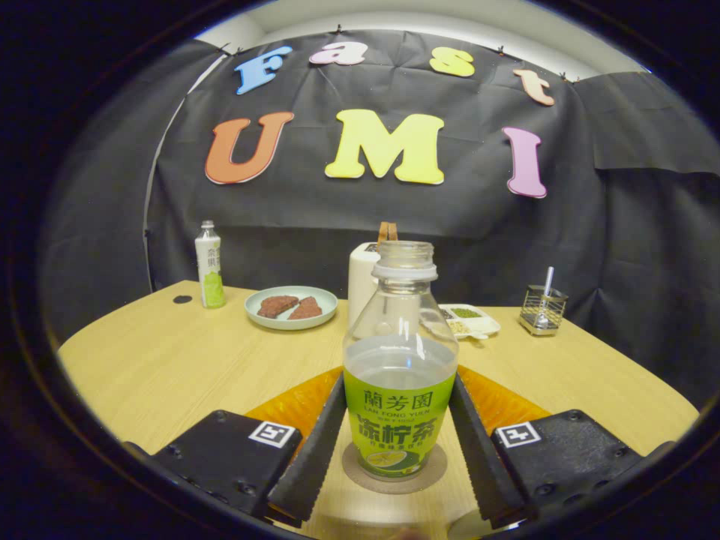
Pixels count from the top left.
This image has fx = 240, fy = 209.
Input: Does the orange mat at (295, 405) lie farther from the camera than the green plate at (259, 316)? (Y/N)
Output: N
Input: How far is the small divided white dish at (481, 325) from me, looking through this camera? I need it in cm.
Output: 43.1 cm
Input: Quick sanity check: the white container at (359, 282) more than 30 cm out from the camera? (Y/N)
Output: Y
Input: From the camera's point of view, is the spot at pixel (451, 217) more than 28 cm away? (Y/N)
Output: Y
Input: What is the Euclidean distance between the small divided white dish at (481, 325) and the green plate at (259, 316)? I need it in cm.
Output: 42.5 cm
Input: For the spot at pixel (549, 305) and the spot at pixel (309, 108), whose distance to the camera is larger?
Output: the spot at pixel (309, 108)
